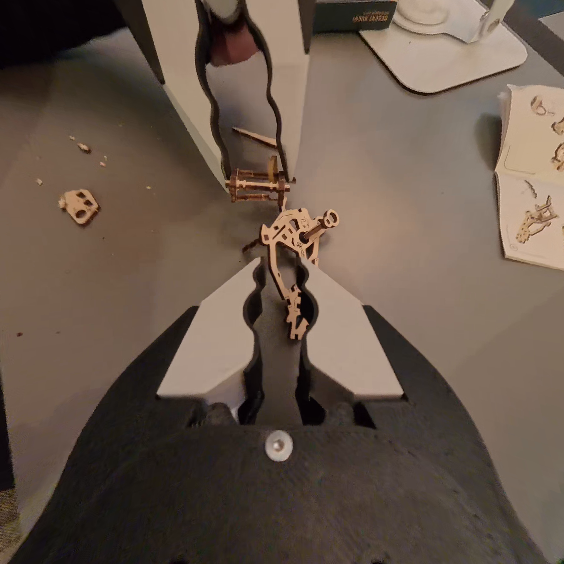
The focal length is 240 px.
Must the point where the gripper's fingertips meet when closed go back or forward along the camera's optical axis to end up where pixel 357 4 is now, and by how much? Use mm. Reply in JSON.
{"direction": "forward", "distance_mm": 89}

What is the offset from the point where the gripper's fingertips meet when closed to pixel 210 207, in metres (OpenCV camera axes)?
(-0.059, -0.046, 0.040)

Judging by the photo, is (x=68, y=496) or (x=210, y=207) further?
(x=210, y=207)

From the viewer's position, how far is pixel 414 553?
0.122 ft

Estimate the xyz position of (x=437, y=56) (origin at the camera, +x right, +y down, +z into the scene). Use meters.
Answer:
(0.169, -0.246, 0.258)

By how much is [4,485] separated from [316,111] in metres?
0.360

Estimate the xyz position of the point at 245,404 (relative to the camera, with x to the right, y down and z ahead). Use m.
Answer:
(-0.023, 0.078, 0.150)

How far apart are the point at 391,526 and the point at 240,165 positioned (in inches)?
8.92

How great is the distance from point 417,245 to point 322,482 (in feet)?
0.628

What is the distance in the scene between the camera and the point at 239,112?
0.739 ft

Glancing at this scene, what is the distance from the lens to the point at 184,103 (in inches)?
5.18

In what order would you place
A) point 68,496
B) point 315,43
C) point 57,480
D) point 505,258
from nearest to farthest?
point 68,496, point 57,480, point 505,258, point 315,43

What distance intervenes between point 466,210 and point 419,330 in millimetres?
118

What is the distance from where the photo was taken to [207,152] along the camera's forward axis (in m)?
0.147

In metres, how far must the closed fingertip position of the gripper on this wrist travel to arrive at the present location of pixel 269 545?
0.128

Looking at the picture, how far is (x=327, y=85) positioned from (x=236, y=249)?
20.3 centimetres

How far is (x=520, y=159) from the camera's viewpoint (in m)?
0.214

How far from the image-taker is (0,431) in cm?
14.6

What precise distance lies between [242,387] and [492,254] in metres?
0.226

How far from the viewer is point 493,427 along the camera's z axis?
154 mm

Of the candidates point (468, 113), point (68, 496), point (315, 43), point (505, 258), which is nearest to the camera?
point (68, 496)

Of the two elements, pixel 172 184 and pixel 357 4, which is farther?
pixel 357 4

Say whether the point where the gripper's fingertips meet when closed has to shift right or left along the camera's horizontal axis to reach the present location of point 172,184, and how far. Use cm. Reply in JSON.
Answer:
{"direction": "left", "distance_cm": 9.2}

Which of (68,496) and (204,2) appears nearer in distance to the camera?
(68,496)

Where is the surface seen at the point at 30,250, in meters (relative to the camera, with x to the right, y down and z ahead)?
(-0.184, -0.023, 0.174)

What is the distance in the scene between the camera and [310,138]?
220mm

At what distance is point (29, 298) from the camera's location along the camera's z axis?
16.3cm
